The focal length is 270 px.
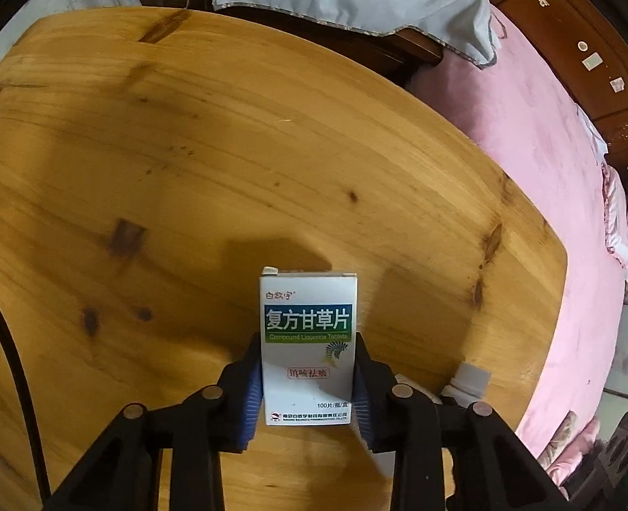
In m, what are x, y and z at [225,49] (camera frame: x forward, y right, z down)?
(0.121, -0.051, -0.124)

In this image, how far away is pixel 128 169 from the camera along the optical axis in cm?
10.8

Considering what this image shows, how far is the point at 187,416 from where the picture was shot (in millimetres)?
60

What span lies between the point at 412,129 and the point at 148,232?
0.526 ft

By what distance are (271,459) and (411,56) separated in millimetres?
654

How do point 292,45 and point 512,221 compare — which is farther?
point 512,221

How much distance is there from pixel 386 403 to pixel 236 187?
0.110m

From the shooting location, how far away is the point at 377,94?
0.144 meters

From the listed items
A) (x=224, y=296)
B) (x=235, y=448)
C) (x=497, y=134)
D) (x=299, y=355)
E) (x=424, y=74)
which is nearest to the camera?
(x=235, y=448)

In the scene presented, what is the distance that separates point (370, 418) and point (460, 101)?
472 millimetres

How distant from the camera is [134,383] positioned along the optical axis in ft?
0.344

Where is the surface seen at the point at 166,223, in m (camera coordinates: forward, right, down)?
(0.113, -0.069, -0.016)

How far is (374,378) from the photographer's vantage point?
83 millimetres

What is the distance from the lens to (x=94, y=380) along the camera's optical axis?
0.321 ft

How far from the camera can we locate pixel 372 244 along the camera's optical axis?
0.456 feet

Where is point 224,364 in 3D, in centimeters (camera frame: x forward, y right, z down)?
(11.8, -4.3, 5.3)

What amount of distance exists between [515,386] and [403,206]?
0.671 feet

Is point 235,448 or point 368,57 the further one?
point 368,57

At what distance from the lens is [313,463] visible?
0.128 meters

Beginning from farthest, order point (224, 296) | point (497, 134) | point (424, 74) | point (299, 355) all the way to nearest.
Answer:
point (424, 74) > point (497, 134) > point (224, 296) > point (299, 355)

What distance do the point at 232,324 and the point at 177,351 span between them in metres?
0.032

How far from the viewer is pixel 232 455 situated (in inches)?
4.57
